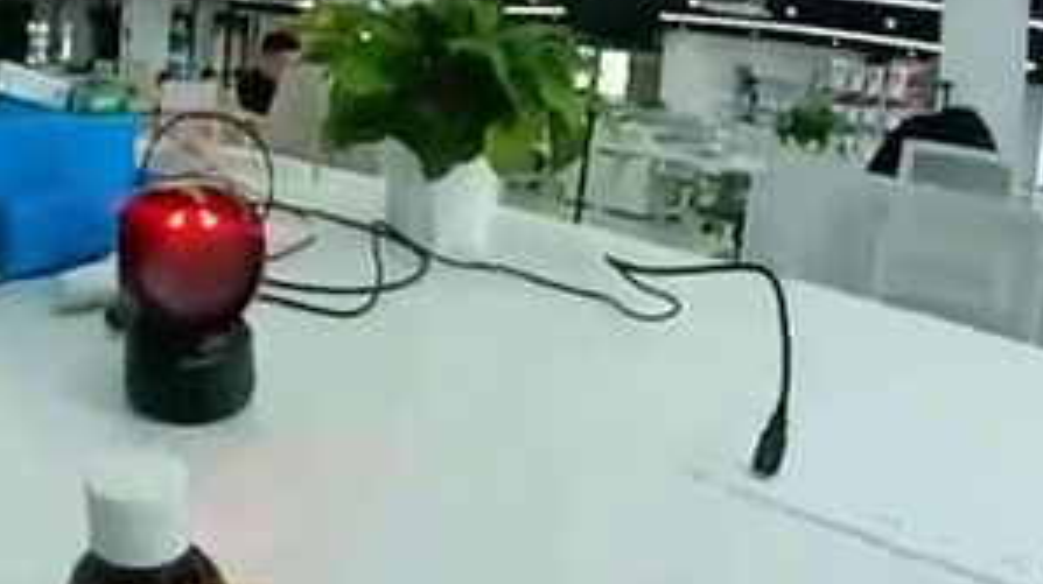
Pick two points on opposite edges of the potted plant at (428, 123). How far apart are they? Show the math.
Real size ≈ 28.2 cm
Edge pixels: (334, 144), (580, 91)
Apparent size = √((580 − 334)² + (144 − 91)²) = 252 px
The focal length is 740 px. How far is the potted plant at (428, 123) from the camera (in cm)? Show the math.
Depth = focal length × real size ÷ apparent size = 740 × 28.2 ÷ 252 = 82.8 cm
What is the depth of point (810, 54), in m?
4.823
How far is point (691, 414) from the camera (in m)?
0.476
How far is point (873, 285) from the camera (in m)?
0.936
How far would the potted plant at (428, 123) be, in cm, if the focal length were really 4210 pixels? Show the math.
Depth = focal length × real size ÷ apparent size = 4210 × 28.2 ÷ 252 = 471.1 cm
